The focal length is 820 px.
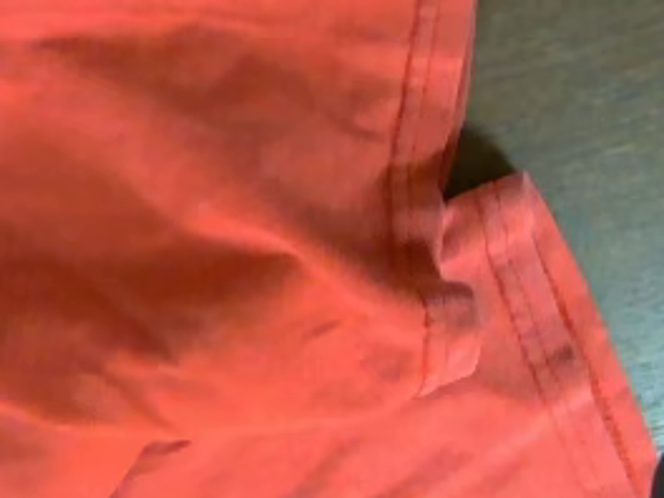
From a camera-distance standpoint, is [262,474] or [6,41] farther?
[262,474]

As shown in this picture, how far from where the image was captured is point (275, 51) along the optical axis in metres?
0.235

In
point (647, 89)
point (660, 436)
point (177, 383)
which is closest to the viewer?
point (177, 383)

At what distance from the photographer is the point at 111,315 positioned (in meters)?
0.224

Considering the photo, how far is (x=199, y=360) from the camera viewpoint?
0.726 ft

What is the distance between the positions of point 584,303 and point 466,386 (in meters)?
0.044

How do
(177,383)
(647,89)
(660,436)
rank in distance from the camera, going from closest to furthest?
(177,383)
(647,89)
(660,436)

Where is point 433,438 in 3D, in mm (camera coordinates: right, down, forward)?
(31, 59, 268)

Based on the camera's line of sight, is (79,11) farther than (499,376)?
No

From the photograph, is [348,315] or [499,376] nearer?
[348,315]

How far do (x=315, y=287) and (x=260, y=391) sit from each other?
0.104 feet

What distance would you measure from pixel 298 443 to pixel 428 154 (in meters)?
0.102

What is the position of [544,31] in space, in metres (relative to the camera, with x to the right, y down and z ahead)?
(0.063, -0.065, 0.242)

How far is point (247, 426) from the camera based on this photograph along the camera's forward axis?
230 mm

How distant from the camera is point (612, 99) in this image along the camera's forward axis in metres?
0.246

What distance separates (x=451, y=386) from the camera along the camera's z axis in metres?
0.263

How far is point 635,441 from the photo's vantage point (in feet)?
0.879

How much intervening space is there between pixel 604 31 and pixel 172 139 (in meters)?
0.132

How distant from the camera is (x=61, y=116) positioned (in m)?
0.236

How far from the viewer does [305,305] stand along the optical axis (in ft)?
0.732

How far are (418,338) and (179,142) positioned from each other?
0.088 metres

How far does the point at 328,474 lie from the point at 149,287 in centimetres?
9.0

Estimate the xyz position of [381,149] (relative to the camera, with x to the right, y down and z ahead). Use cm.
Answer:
(1.4, -3.0, 24.0)
